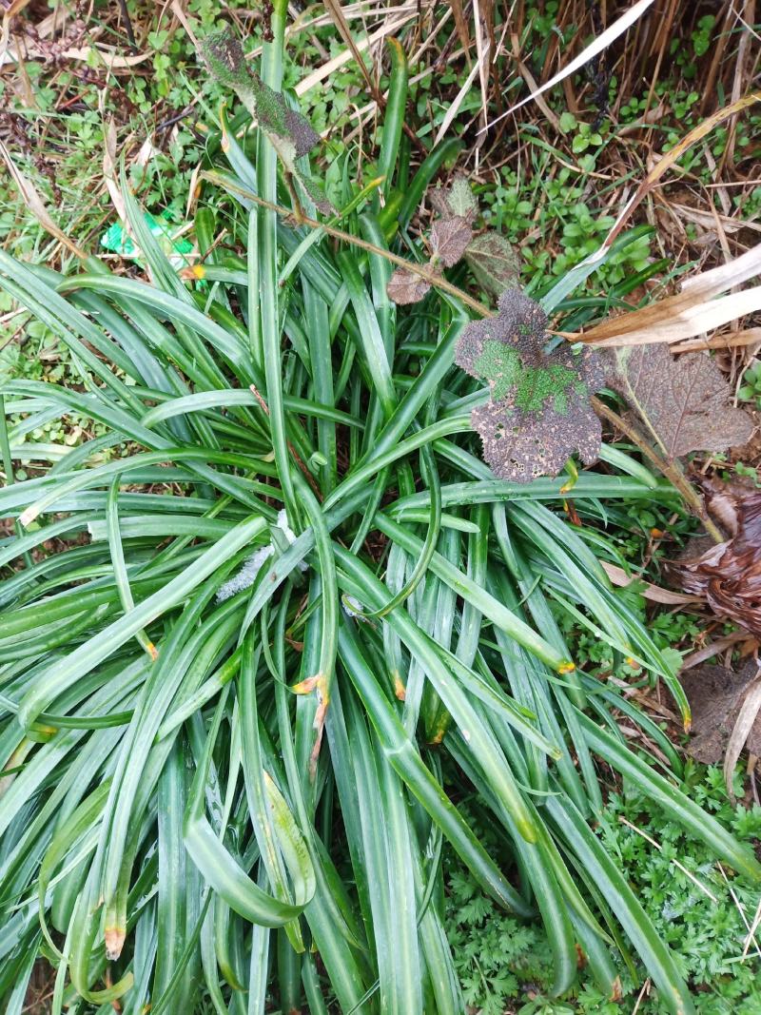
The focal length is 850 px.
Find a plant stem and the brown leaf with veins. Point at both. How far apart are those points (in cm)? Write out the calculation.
Plant stem: at (361, 243), depth ≈ 59.6 cm
Brown leaf with veins: at (679, 399), depth ≈ 62.8 cm
Difference across the image ≈ 25.7 cm
Depth difference = 62.8 − 59.6 = 3.2 cm
Straight-line distance = √(difference across the image² + depth difference²) = √(25.7² + 3.2²) = 25.9 cm
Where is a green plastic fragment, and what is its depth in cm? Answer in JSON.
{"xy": [158, 230], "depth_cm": 89.7}
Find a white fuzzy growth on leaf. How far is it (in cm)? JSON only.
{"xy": [257, 562], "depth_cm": 73.6}
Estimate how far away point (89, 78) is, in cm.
92.8
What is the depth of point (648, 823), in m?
0.716
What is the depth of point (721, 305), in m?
0.514
